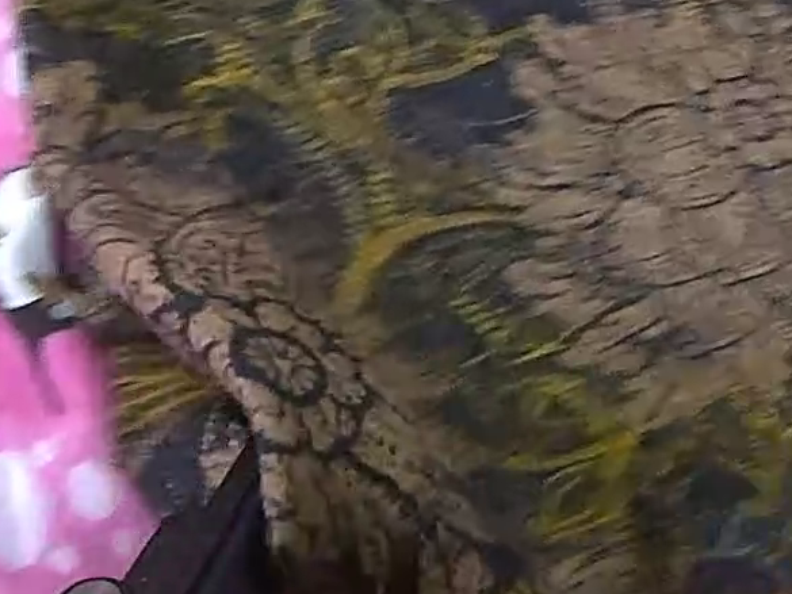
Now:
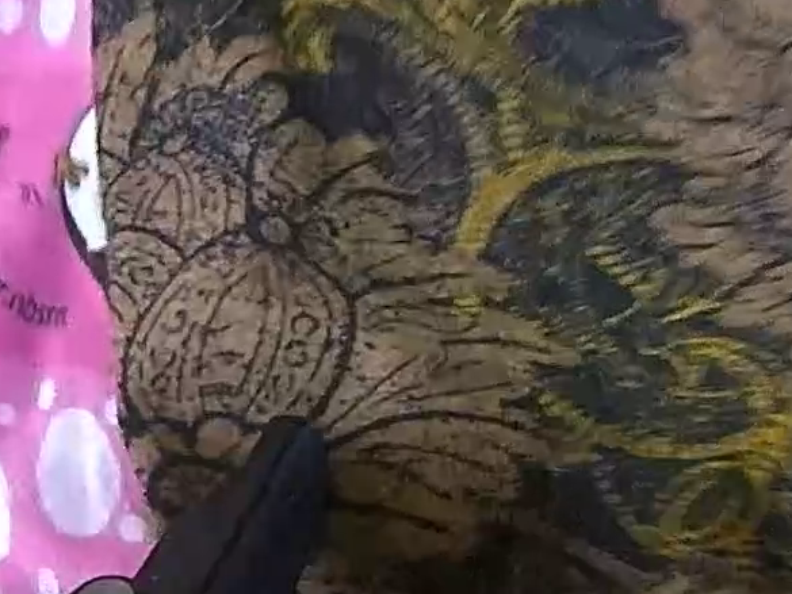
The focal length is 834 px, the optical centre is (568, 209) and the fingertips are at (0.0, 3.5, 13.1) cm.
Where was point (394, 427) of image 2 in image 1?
[293, 459]
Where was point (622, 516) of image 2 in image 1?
[490, 529]
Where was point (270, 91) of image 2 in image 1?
[168, 164]
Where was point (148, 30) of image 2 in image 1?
[60, 107]
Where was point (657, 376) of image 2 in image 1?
[509, 410]
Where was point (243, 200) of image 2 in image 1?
[147, 262]
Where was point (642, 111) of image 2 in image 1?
[494, 180]
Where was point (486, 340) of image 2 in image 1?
[364, 381]
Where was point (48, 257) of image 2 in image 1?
out of view
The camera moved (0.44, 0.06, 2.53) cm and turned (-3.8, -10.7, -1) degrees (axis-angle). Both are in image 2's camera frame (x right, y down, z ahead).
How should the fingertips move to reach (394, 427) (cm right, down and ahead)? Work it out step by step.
Same point in image 1: (293, 459)
Lens distortion: too large to triangulate
Estimated depth ~ 13.2 cm
Right of the camera ~ -2.9 cm
Down from the camera ~ 3.6 cm
Offset = (right, down, depth) - fingertips = (-2.9, 3.6, 13.2) - (0.0, 3.5, 13.1) = (-2.9, 0.1, 0.1) cm
Between the fingers? maybe
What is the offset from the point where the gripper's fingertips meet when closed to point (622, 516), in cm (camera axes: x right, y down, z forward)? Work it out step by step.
Same point in image 1: (490, 529)
Lens distortion: too large to triangulate
Estimated depth ~ 14.0 cm
Right of the camera ~ 1.0 cm
Down from the camera ~ 5.4 cm
Offset = (right, down, depth) - fingertips = (1.0, 5.4, 14.0) - (0.0, 3.5, 13.1) = (1.0, 1.9, 0.9) cm
Between the fingers? no
